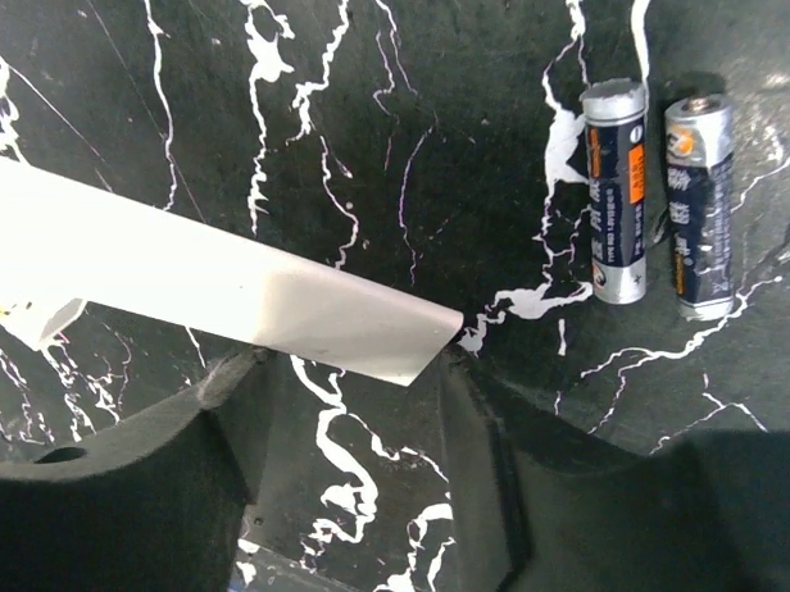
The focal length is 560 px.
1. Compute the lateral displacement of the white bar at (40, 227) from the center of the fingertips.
5.6 cm to the left
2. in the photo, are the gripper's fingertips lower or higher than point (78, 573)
higher
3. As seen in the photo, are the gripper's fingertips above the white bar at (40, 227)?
no
